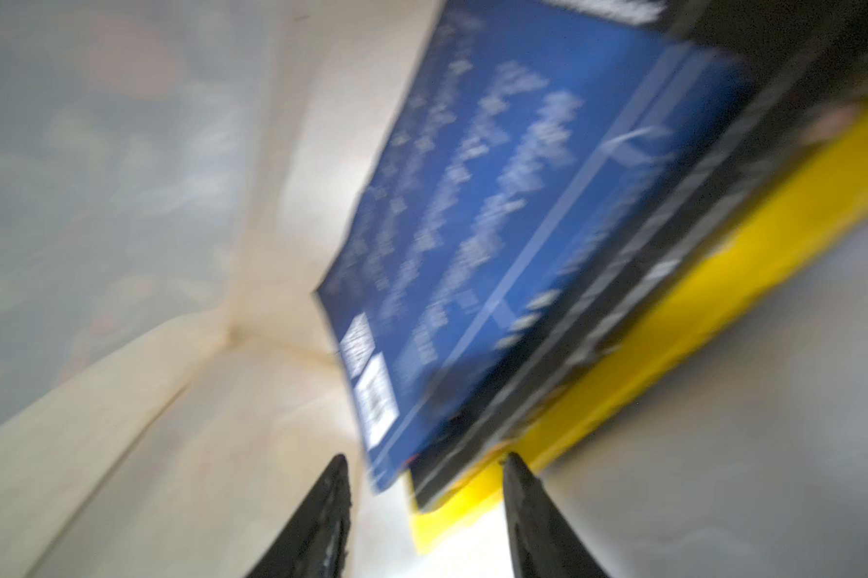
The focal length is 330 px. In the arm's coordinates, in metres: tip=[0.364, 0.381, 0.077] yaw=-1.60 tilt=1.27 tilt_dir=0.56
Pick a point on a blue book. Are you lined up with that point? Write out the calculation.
Blue book: pixel (558, 106)
Where the gripper would land if it went straight down: (458, 470)
Offset right in the picture ≈ 0.063 m
Offset up in the picture ≈ 0.078 m
Picture right, in the arm's axes = (cos(yaw), sin(yaw)) = (cos(-1.60), sin(-1.60)) = (-0.029, -1.000)
Picture up, in the arm's axes = (-sin(yaw), cos(yaw)) = (1.000, -0.029)
Move = offset right × picture right + offset up × picture up = 0.063 × (-0.029, -1.000) + 0.078 × (1.000, -0.029) = (0.076, -0.065) m
Goal = tip + move = (0.364, 0.381) + (0.076, -0.065) = (0.440, 0.316) m
Distance to move = √(0.076² + (-0.065)²) = 0.100 m
Lined up (within 0.02 m)? 0.100 ≥ 0.02, so no
